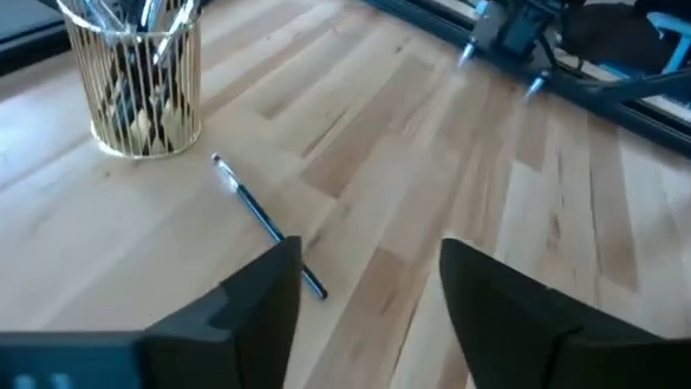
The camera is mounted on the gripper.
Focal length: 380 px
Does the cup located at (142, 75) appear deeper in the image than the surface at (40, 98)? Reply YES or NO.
NO.
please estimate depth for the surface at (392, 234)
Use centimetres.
29.5 cm.
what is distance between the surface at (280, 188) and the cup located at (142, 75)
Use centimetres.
12.0 cm.
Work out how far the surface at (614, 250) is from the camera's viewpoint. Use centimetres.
35.1 cm.
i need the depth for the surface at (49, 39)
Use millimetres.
319 mm.
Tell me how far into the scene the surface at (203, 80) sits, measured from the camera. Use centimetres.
35.2 cm.
